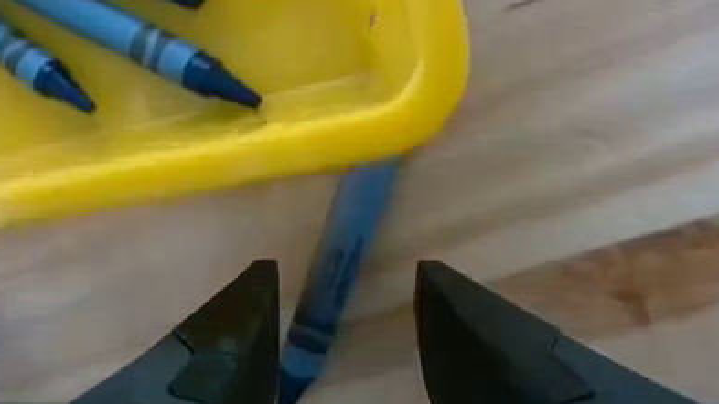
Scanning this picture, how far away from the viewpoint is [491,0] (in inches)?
4.20

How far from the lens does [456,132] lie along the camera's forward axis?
11.0cm

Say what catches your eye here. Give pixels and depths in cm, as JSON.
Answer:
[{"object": "yellow basket", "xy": [416, 72], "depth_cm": 5.3}]

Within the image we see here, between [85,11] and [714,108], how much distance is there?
113 mm

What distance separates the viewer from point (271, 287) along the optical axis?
0.091 metres

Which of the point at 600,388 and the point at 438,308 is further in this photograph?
the point at 438,308

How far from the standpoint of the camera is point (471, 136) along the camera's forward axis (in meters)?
0.110

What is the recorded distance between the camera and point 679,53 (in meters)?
0.104

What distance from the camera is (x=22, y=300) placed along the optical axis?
128 mm

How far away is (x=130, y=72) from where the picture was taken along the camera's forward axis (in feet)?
0.378

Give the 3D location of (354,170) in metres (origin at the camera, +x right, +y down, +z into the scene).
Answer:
(-0.001, -0.006, 0.111)

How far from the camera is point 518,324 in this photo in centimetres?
8.0

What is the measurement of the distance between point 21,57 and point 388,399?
99 millimetres

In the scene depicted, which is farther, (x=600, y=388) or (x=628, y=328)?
(x=628, y=328)

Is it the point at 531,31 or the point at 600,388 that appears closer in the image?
the point at 600,388

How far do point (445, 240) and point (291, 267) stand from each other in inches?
1.19

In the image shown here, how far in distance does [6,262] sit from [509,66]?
115mm

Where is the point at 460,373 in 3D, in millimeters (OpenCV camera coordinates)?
(14, 24, 85)
